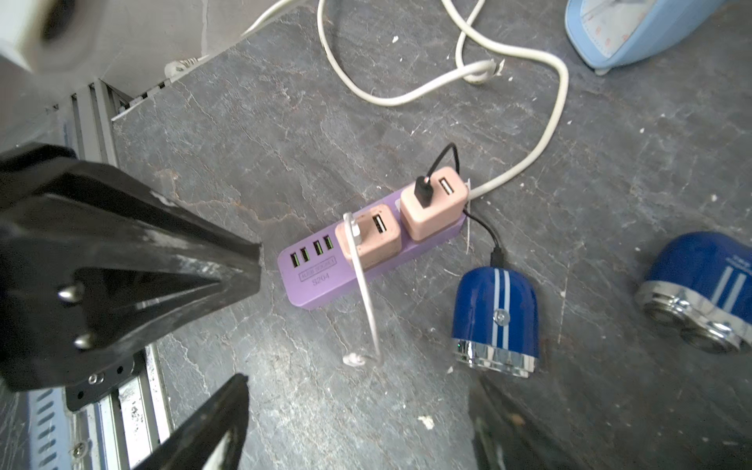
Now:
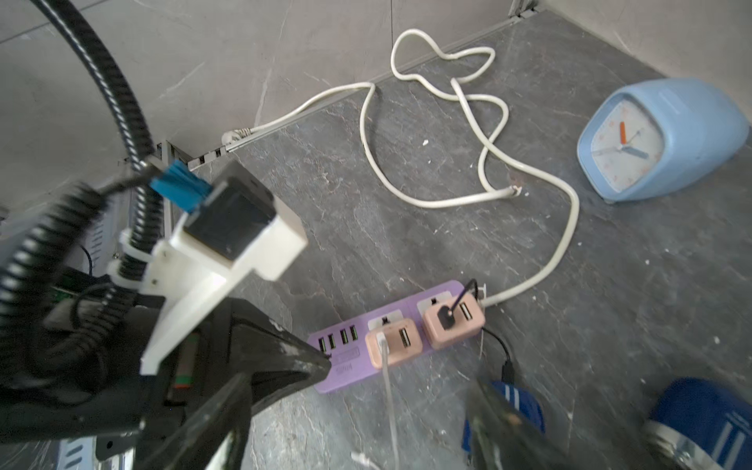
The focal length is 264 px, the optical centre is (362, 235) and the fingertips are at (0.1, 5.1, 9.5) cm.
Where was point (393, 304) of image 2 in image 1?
[368, 206]
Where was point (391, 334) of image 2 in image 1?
[364, 221]
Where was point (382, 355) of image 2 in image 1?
[353, 242]
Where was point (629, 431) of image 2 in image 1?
[624, 298]
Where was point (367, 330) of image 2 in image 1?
[337, 225]
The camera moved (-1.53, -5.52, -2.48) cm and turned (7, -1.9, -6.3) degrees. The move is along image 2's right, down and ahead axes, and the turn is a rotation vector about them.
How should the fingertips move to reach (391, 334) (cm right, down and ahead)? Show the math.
Same point in image 1: (364, 221)
Lens distortion: small, but non-square pixels can throw off triangulation
Estimated depth ≈ 19.5 cm
Right of the camera ≈ 2.2 cm
Down from the camera ≈ 6.8 cm
Offset = (right, down, depth) - fingertips = (2.2, 6.8, 19.5) - (0.1, 5.1, 9.5) = (2.1, 1.7, 10.0) cm
Between the fingers? no
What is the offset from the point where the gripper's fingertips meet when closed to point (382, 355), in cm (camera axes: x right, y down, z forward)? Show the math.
Same point in image 1: (353, 242)
Lens distortion: small, but non-square pixels can throw off triangulation
Estimated depth ≈ 18.6 cm
Right of the camera ≈ 1.5 cm
Down from the camera ≈ 7.9 cm
Offset = (right, down, depth) - fingertips = (1.5, 7.9, 18.6) - (0.1, 5.1, 9.5) = (1.4, 2.8, 9.1) cm
Between the fingers? no
